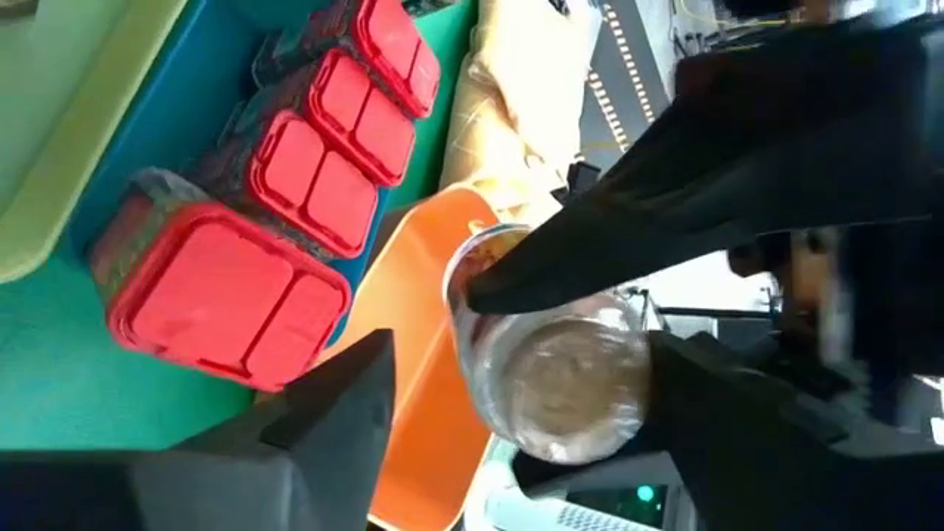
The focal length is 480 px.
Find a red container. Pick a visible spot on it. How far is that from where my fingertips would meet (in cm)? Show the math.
Where the fingertips would meet: at (525, 349), depth ≈ 10.9 cm
Red container: at (369, 27), depth ≈ 23.3 cm
Ahead = object depth - fingertip depth = 23.3 - 10.9 = 12.4 cm
Right of the fingertips ≈ -6.4 cm
Down from the fingertips ≈ -13.7 cm
Distance = sqrt(ahead^2 + right^2 + down^2) = sqrt(12.4^2 + (-6.4)^2 + (-13.7)^2) = 19.6 cm
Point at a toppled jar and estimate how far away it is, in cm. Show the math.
Position in the image: (552, 362)
Edge pixels: (487, 423), (575, 301)
Size in pixels = sqrt((575 - 487)^2 + (423 - 301)^2) = 150 px
Real size ≈ 3.2 cm
Distance from the camera = focal length * real size / size in pixels = 480 * 3.2 / 150 = 10.2 cm
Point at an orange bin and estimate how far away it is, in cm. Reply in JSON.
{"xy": [440, 432], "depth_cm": 35.8}
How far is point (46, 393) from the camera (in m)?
0.208
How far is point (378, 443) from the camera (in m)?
0.090
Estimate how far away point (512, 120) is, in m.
0.414
